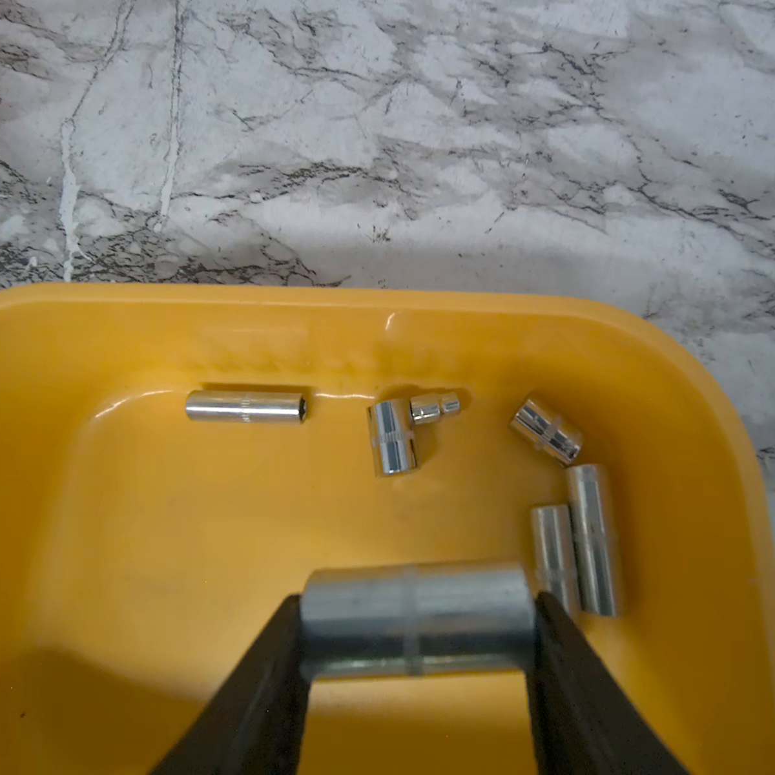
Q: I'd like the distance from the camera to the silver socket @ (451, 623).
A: It's 0.082 metres away.
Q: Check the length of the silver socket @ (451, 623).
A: It comes to about 0.045 metres.
